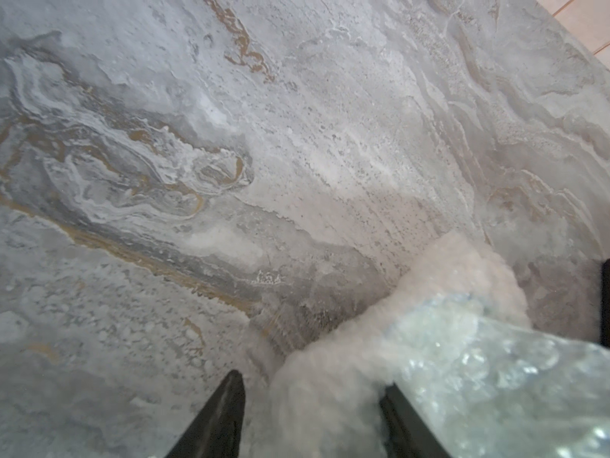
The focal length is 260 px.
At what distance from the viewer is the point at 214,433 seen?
6.4 cm

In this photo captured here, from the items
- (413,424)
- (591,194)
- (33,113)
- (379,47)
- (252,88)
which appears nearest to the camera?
(413,424)

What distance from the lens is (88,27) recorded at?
11.8cm

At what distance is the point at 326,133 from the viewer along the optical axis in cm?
15.1

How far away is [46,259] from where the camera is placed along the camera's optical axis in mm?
99

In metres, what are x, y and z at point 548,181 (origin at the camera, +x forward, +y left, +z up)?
(0.220, -0.210, 0.038)

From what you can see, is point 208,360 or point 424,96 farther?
point 424,96

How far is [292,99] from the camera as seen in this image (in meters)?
0.147

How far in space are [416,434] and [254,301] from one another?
0.262 feet

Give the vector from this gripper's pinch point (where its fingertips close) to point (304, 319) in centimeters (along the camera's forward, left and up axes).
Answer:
(3.4, 0.1, 1.0)

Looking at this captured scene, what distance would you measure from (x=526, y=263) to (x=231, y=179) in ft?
0.719

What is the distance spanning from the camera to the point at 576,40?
0.923ft

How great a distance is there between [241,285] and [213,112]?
82mm

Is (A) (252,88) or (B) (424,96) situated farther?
(B) (424,96)

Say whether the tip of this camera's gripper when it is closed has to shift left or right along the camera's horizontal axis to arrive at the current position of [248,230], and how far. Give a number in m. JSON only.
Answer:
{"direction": "left", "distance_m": 0.028}

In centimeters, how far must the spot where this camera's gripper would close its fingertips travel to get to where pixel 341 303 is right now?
4.8

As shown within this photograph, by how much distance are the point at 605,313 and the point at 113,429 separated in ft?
1.136

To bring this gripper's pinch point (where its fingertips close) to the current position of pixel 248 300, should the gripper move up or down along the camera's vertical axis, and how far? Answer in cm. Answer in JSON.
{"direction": "up", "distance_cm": 2.1}

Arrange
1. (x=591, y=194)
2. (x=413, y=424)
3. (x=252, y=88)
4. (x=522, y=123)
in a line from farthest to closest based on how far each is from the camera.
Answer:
(x=591, y=194) > (x=522, y=123) > (x=252, y=88) > (x=413, y=424)

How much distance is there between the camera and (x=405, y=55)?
185 millimetres

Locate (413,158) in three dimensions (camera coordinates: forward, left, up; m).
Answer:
(0.171, -0.072, 0.043)

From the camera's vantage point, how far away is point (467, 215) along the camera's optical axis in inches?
7.06

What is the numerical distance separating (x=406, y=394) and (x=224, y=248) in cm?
9.1

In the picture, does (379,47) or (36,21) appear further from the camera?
(379,47)

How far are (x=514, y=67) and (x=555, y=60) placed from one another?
7.4 centimetres

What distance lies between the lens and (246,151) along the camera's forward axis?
13.2 cm

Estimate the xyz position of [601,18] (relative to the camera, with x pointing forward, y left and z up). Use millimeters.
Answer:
(266, -305, 203)
